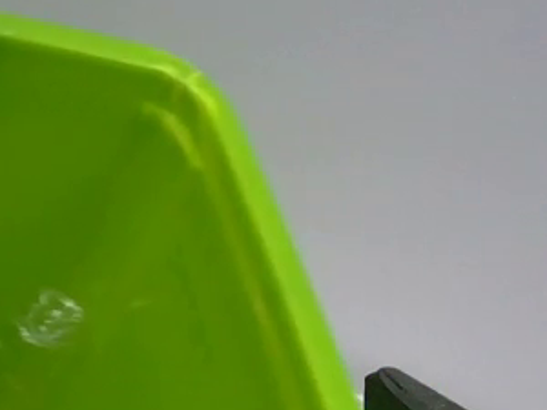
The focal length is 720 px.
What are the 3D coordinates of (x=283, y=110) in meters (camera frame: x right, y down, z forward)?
(0.006, -0.073, 0.584)

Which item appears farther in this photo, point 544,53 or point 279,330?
point 544,53

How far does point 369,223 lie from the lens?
2.131 feet

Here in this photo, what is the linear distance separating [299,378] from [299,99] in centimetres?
34.2

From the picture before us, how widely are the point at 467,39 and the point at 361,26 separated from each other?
7.5cm

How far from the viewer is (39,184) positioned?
37.2cm

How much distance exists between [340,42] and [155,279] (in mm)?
262

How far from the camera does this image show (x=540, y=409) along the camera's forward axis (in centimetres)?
80.0

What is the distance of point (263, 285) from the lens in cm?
29.7

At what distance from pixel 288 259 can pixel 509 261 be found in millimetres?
422

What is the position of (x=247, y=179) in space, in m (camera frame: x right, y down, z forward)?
(-0.013, -0.011, 0.328)

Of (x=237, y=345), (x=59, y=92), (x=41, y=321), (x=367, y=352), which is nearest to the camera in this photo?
(x=237, y=345)

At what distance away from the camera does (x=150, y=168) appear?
370mm

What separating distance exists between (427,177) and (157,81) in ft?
1.064

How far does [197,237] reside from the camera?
0.340m

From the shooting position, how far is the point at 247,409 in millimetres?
291

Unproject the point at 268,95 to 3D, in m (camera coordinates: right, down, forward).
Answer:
(-0.005, -0.084, 0.576)

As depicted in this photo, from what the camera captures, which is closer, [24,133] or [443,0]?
[24,133]

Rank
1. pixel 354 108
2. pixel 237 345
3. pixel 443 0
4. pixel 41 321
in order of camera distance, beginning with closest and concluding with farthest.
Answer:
pixel 237 345, pixel 41 321, pixel 443 0, pixel 354 108

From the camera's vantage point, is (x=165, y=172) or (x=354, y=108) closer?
(x=165, y=172)

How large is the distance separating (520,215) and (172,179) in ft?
1.252

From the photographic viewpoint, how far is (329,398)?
261 millimetres

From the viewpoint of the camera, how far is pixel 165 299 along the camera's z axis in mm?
357
